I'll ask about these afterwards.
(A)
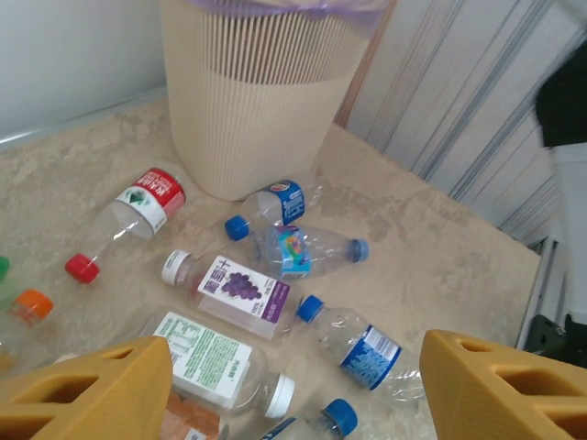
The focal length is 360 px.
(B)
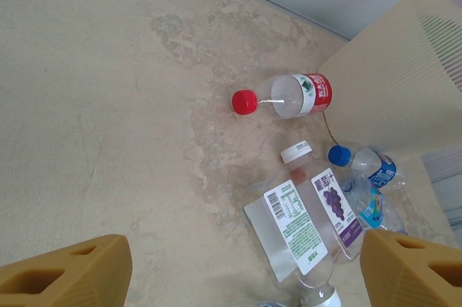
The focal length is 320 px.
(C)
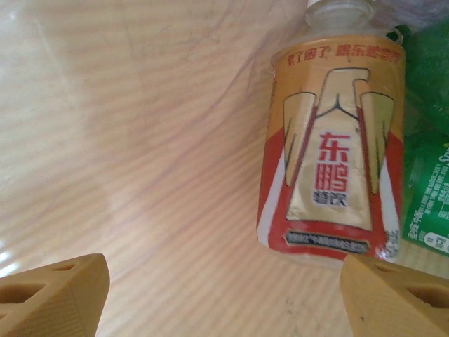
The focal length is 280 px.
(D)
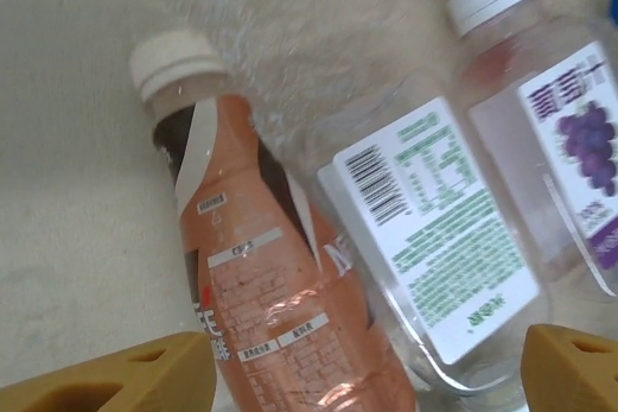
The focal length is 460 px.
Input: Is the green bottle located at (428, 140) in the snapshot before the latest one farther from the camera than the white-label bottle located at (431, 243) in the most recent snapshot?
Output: no
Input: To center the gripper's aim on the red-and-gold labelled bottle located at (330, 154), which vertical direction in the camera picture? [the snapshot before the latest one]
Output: up
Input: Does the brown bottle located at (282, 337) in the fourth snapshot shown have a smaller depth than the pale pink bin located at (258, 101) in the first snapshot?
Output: yes
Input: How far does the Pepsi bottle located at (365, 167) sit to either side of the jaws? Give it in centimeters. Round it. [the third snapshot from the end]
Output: 19 to the right
